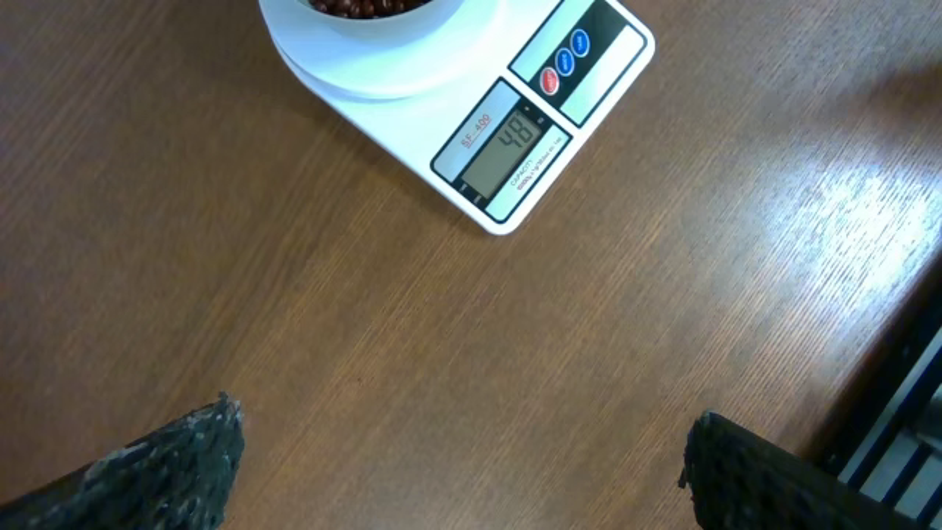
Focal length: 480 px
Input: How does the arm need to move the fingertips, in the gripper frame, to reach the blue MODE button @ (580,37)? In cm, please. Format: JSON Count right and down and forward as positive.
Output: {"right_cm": 6.5, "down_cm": -7.0, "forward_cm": 24.0}
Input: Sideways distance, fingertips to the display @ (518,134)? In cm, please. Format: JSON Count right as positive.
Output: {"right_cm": 2.8}
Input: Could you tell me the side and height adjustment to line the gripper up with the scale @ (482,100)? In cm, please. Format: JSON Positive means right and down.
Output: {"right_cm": 0.7, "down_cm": -3.6}
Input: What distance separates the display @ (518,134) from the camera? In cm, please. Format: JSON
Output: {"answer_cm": 28.0}
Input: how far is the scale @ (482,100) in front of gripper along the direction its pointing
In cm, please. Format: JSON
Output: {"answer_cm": 22.1}
